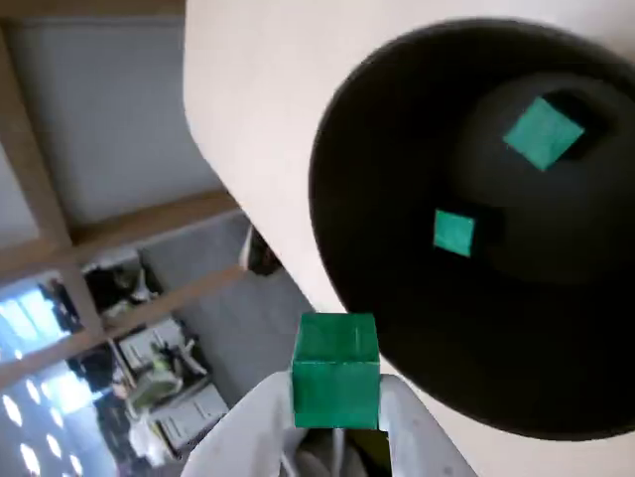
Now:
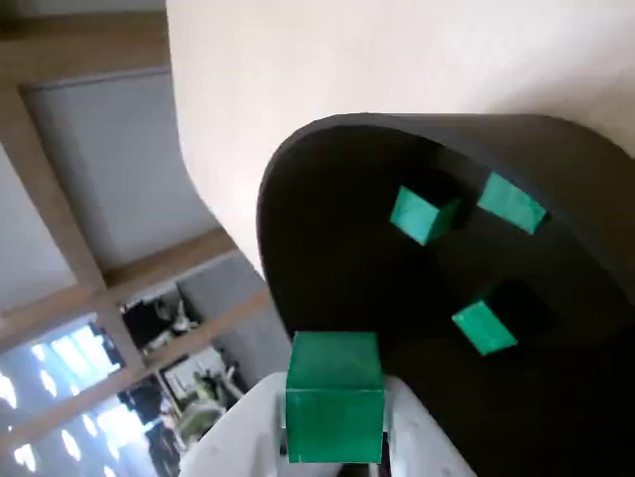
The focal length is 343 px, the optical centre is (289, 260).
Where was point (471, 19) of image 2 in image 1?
out of view
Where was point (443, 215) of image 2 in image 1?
moved
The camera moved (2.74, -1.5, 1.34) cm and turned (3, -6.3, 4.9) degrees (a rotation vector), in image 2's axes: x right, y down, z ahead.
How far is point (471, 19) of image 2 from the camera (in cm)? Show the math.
Same point in image 1: out of view, so can't triangulate
Depth ≈ 12.5 cm
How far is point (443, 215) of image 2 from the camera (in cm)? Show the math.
Same point in image 1: it moved, so can't triangulate
Depth ≈ 14.3 cm
